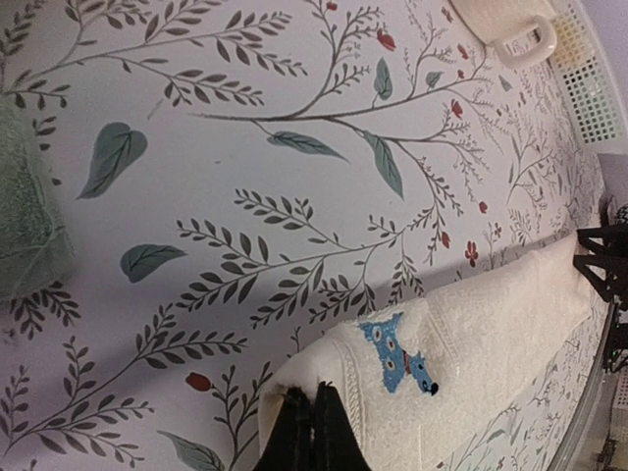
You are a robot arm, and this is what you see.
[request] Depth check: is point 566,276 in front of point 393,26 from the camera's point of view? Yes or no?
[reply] No.
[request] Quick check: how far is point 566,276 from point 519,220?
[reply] About 5.8 inches, straight-line.
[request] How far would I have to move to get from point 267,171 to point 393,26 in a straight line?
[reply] About 5.9 inches, straight-line.
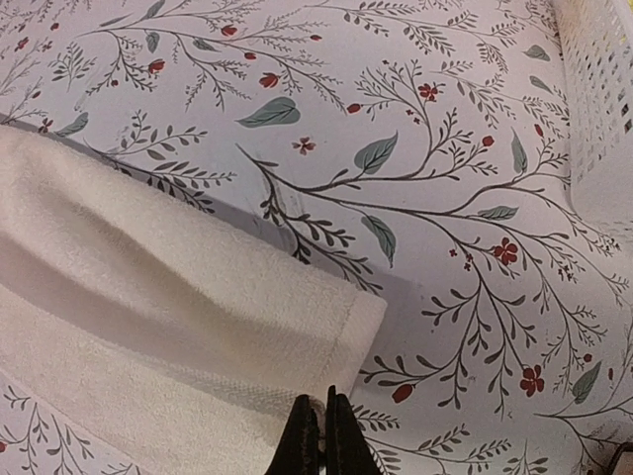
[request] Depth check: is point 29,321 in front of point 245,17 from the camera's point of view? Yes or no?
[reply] Yes.
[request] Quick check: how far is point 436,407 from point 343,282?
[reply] About 3.1 inches, straight-line.
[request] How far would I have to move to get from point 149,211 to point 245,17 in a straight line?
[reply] About 5.8 inches, straight-line.
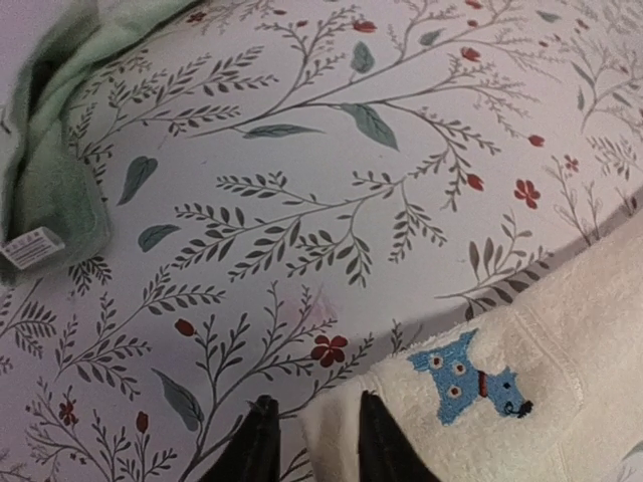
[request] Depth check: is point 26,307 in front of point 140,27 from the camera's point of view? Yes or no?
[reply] Yes.
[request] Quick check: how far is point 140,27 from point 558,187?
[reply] About 11.1 inches, straight-line.
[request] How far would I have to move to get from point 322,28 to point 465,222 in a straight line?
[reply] About 6.2 inches, straight-line.
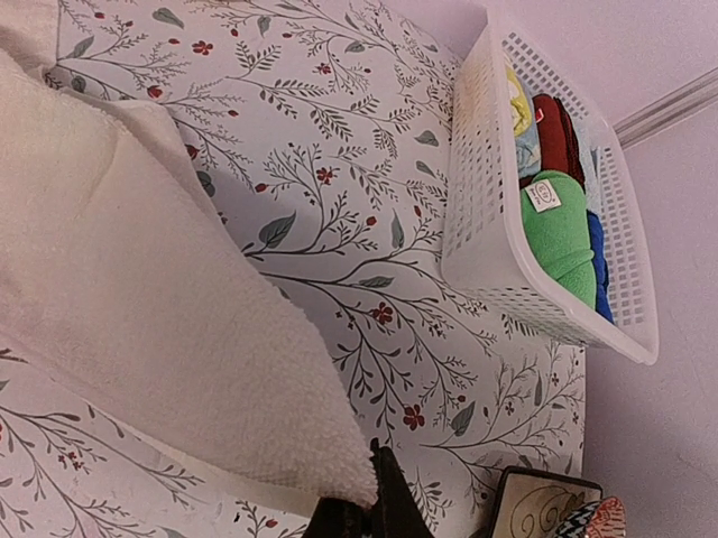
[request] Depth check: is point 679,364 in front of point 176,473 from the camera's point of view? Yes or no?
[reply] No.
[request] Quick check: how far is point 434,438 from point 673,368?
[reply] About 12.5 inches, straight-line.
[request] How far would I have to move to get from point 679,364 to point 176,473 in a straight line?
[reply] About 19.2 inches, straight-line.
